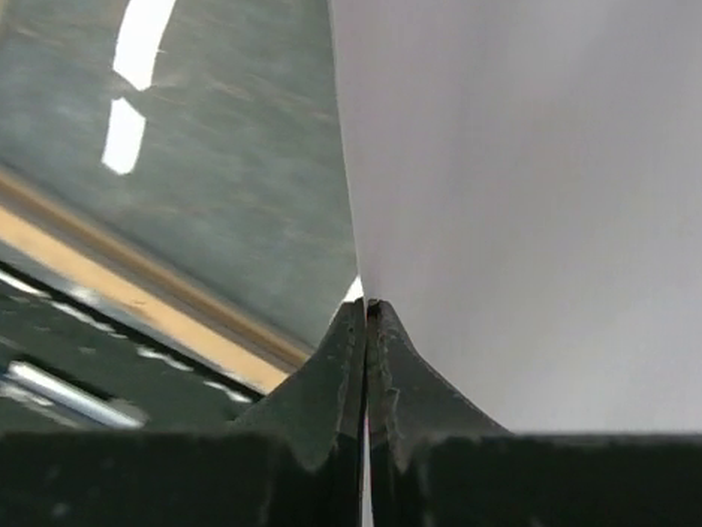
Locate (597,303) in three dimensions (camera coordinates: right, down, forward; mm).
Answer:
(101, 16, 261)

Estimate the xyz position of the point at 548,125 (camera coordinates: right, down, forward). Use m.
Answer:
(0.071, -0.050, 0.228)

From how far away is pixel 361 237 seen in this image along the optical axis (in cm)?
25.8

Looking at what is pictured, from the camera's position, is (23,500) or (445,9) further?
(445,9)

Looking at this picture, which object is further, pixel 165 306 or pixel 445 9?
pixel 165 306

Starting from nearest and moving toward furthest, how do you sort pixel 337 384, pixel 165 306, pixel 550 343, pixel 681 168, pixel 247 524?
pixel 247 524, pixel 337 384, pixel 681 168, pixel 550 343, pixel 165 306

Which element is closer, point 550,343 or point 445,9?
point 445,9

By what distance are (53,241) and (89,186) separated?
0.028m

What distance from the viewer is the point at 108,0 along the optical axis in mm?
244

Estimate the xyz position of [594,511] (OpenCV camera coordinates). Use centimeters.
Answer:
(1.2, 1.2, 3.1)

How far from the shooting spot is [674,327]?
0.268 metres

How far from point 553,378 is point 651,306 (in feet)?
0.166

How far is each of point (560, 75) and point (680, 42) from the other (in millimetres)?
43

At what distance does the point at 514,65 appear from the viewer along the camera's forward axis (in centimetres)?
21.9

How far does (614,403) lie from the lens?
28.2 centimetres

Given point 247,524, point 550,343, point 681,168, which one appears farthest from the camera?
point 550,343

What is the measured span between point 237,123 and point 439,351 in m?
0.125

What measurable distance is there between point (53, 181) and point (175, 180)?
0.056 meters

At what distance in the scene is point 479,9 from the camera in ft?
0.697

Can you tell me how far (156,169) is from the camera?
0.905 feet

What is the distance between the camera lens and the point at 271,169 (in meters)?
0.269

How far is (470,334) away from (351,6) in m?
0.137

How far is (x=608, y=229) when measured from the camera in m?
0.247
